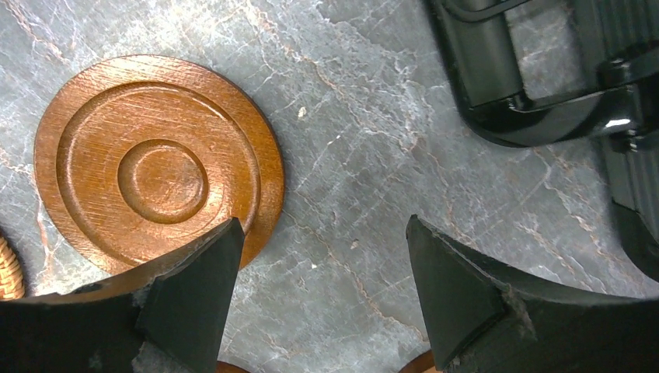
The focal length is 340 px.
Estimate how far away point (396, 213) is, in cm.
17.3
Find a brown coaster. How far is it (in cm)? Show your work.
Pixel: (158, 157)
Endpoints: (35, 169), (280, 156)
Size in the image = √((280 − 35)² + (169 − 156)²) = 245 px
Physical size ≈ 10.8 cm
Distance from the camera = focal length × physical size ÷ size in the image = 340 × 10.8 ÷ 245 = 15.0 cm
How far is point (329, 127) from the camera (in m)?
0.159
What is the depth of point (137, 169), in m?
0.153
